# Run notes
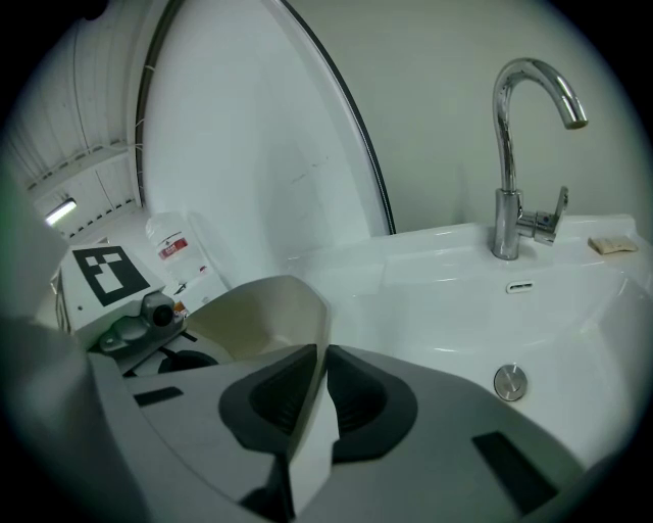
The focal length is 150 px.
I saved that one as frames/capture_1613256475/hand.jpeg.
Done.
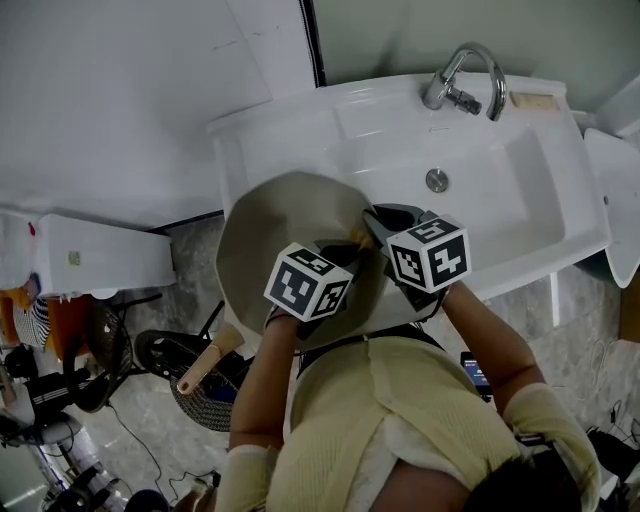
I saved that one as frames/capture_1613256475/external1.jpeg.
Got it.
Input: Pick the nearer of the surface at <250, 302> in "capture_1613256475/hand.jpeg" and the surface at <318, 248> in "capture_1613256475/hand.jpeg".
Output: the surface at <250, 302> in "capture_1613256475/hand.jpeg"
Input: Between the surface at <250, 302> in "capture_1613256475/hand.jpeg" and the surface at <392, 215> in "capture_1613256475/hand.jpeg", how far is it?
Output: 41.1 centimeters
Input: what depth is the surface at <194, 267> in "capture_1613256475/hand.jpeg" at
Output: 76.0 centimeters
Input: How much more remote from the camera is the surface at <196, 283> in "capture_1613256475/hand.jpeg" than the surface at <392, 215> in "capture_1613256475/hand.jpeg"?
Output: 33.2 centimeters
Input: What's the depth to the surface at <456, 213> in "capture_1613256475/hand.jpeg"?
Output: 32.3 centimeters
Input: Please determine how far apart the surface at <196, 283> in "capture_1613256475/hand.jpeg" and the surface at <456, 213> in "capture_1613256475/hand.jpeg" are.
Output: 119.8 centimeters
